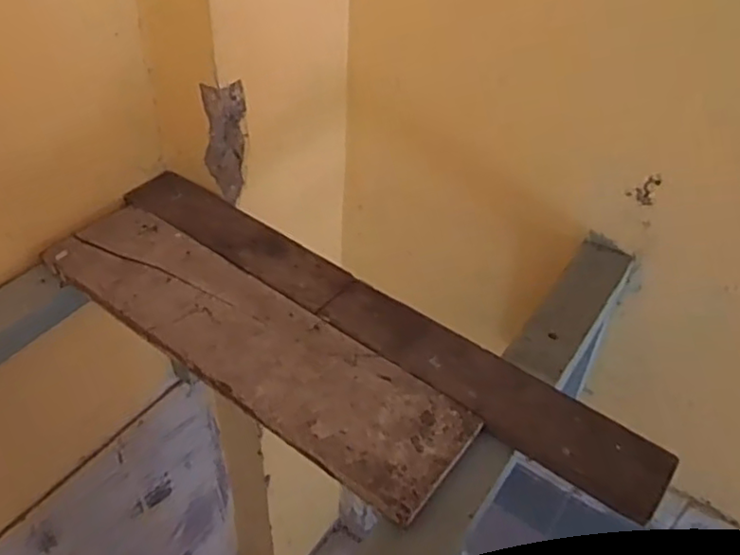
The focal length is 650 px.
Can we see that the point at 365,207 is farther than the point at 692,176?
Yes

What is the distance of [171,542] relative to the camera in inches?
47.18

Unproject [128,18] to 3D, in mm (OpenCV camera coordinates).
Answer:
(-257, -276, 688)

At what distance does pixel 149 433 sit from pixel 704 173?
848mm

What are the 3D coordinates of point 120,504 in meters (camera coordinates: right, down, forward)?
(-0.394, 0.359, 1.022)

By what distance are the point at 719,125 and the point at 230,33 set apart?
20.08 inches

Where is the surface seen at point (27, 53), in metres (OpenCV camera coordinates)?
(-0.340, -0.223, 0.643)

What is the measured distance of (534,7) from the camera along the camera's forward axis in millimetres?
712

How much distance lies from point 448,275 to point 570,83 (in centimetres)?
31.7

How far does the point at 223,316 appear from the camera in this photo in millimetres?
642

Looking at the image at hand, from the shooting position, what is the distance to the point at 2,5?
2.003 feet

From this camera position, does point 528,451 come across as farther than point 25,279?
No

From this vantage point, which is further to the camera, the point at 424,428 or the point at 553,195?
the point at 553,195

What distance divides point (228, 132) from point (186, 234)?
12.8 cm

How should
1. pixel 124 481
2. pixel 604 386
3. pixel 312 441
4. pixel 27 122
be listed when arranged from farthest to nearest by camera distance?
pixel 124 481, pixel 604 386, pixel 27 122, pixel 312 441

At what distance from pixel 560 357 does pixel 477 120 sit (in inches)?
12.74

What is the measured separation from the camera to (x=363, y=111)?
89.3cm

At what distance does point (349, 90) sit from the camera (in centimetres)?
88.8

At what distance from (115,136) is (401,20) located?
36.6 centimetres

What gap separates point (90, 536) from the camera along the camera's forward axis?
3.244 feet

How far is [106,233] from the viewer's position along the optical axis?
0.727m

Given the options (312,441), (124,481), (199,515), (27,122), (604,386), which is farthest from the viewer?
(199,515)

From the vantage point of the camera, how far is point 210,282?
674 millimetres
